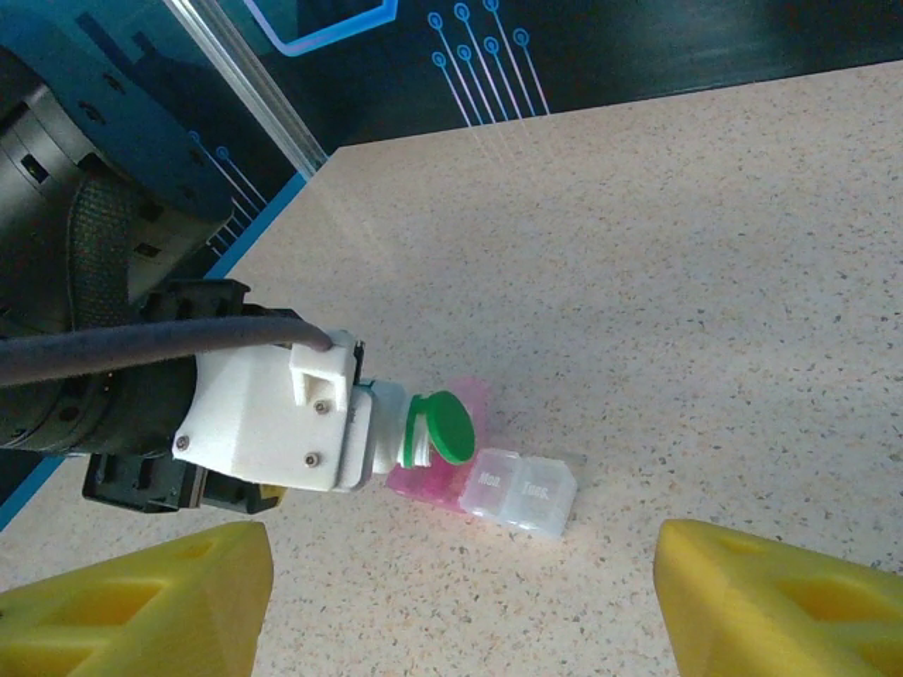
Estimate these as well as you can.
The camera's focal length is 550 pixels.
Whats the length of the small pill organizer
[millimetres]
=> Best guess, 60 mm.
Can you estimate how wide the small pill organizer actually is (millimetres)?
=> Best guess: 39 mm.
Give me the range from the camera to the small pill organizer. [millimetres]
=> That's 301 mm.
